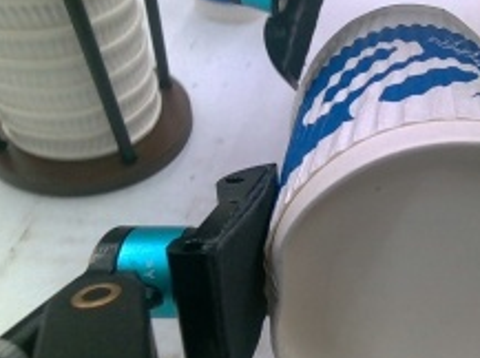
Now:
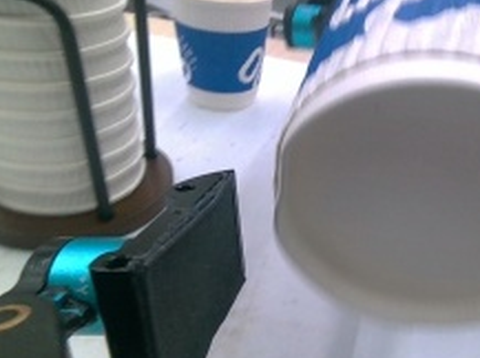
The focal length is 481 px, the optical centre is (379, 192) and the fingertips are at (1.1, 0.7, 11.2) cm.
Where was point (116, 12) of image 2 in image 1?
out of view
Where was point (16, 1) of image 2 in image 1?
out of view
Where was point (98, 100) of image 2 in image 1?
[106, 41]
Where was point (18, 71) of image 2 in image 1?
[16, 18]
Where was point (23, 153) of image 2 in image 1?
[35, 101]
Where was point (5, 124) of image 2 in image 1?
[11, 73]
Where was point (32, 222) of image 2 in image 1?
[56, 168]
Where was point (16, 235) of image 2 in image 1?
[44, 182]
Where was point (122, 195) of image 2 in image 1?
[142, 135]
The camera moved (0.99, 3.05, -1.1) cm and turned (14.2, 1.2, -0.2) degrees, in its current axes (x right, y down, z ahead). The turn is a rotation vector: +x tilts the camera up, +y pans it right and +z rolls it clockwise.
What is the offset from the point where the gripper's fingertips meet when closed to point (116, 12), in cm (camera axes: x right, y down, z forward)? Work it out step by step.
In image 1: out of view, so can't triangulate
Estimated depth ≈ 22.6 cm
Right of the camera ≈ -12.5 cm
Down from the camera ≈ -8.6 cm
From the fingertips = (right, down, depth) − fingertips = (-12.5, -8.6, 22.6) − (1.1, 0.7, 11.2) = (-13.6, -9.3, 11.4) cm
Between the fingers? no
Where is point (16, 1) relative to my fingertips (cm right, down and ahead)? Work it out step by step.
In image 1: out of view, so can't triangulate
Estimated depth ≈ 19.0 cm
Right of the camera ≈ -14.5 cm
Down from the camera ≈ -7.7 cm
From the fingertips = (right, down, depth) − fingertips = (-14.5, -7.7, 19.0) − (1.1, 0.7, 11.2) = (-15.6, -8.4, 7.8) cm
Between the fingers? no
